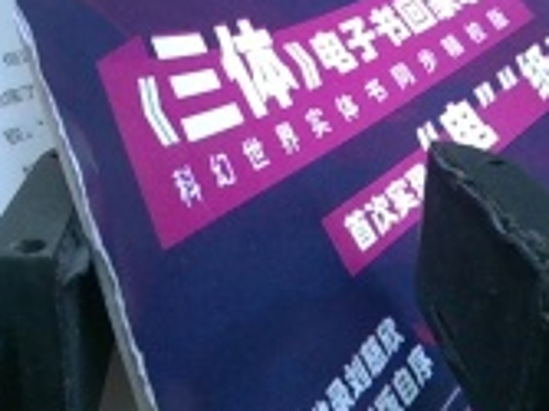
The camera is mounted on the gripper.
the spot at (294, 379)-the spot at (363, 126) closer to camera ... The spot at (294, 379).
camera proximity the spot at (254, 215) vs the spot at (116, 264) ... The spot at (116, 264).
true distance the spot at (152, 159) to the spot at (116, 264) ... 2.9 cm.
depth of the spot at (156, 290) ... 9.5 cm.
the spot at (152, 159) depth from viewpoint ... 11.0 cm.
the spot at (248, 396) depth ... 10.2 cm.
